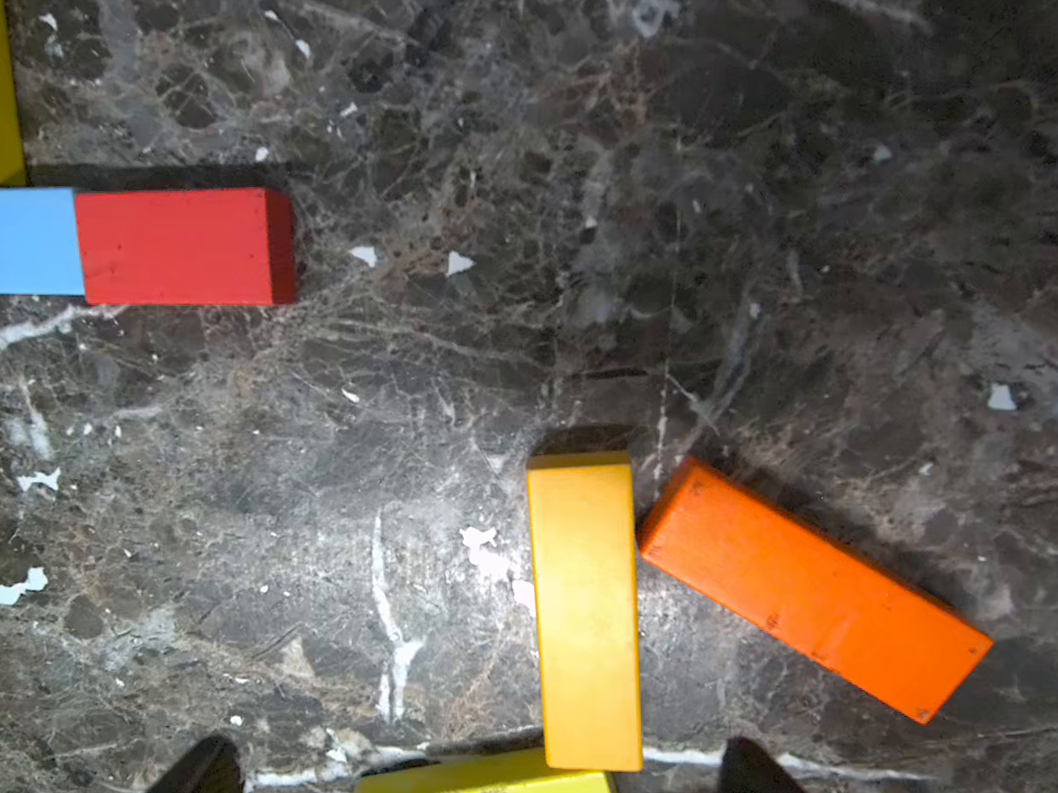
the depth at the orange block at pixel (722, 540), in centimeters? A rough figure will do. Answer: around 15 centimeters
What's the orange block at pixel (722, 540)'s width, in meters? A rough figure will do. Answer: around 0.03 meters
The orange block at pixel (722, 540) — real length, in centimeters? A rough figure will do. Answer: around 9 centimeters
